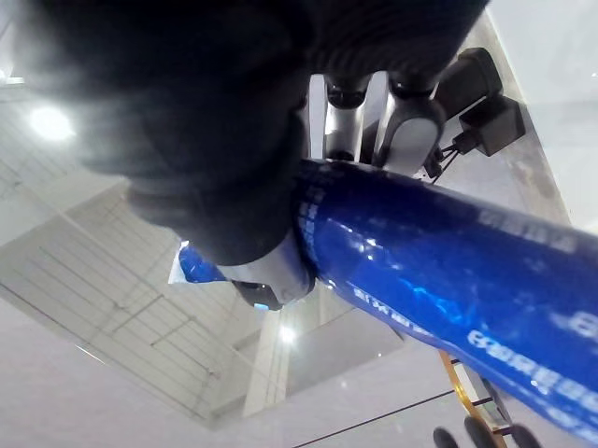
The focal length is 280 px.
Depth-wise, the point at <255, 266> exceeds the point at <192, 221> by 2 centimetres.
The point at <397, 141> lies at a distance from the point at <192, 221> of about 9 centimetres.
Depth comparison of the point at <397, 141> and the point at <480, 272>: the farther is the point at <397, 141>.
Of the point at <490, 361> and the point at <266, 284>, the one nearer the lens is the point at <490, 361>.
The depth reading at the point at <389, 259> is 8 centimetres.
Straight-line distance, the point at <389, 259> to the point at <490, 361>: 3 centimetres.
